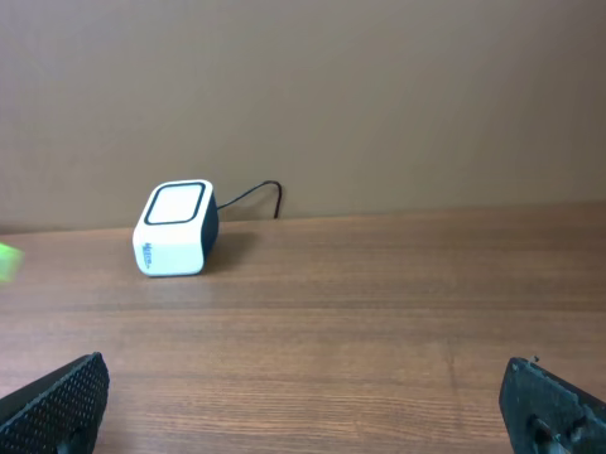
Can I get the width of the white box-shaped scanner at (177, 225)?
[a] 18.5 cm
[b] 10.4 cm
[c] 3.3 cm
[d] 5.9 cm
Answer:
b
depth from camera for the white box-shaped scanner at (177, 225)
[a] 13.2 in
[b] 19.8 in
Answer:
b
